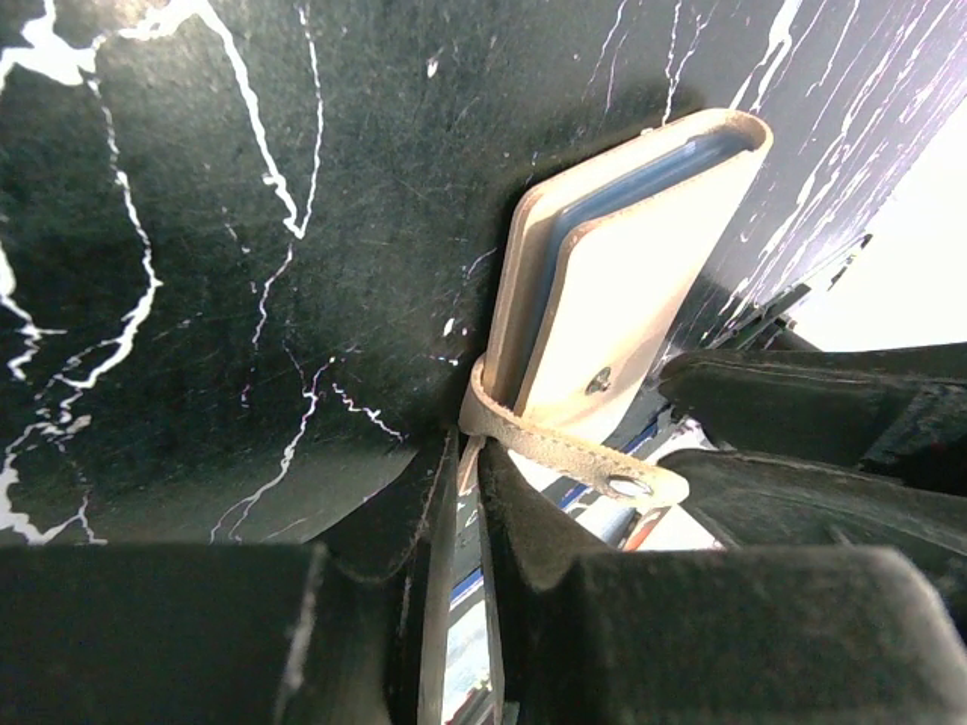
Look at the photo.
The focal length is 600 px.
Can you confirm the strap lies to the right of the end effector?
Yes.
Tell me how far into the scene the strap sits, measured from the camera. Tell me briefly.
12.6 centimeters from the camera.
